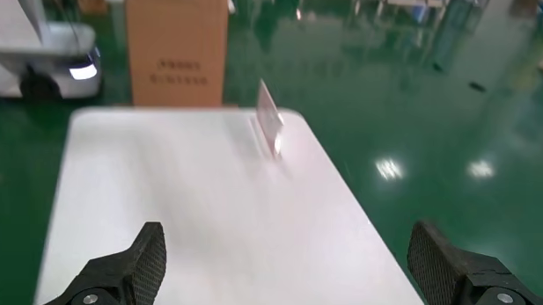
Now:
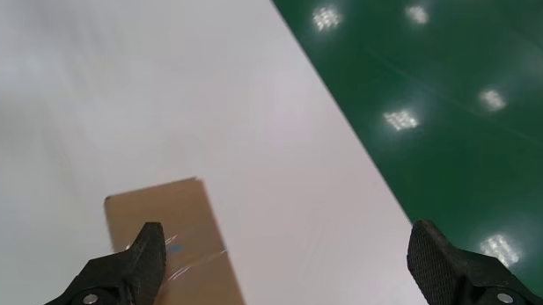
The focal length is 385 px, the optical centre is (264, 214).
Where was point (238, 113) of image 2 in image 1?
out of view
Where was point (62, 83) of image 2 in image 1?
[175, 298]
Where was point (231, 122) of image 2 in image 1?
out of view
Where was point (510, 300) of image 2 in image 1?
on the gripper
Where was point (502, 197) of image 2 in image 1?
out of view
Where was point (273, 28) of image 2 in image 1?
[362, 243]
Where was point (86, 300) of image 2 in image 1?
on the gripper
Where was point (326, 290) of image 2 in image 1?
out of view
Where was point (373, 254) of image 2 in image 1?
out of view
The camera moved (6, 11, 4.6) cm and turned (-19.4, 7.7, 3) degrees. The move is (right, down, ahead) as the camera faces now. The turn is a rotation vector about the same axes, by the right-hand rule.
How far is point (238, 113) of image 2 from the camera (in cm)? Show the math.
Same point in image 1: out of view, so can't triangulate
Depth ≈ 50.4 cm
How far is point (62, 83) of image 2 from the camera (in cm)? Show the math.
Same point in image 1: (175, 298)
Lens distortion: small
Corrected for the turn = (175, 298) rotated by (19.4, -7.7, -3) degrees = (121, 173)
Shift in y = 173 − 83 = 90 px
Pixels from centre = 173 − 214 = -41 px
Depth = (focal length × move down − pixels from centre × move ahead) ÷ shift = (385 × 11 − (-41) × 4.6) ÷ 90 = (4235 − (-188.6)) ÷ 90 = 4423.6 ÷ 90 = 49.2 cm
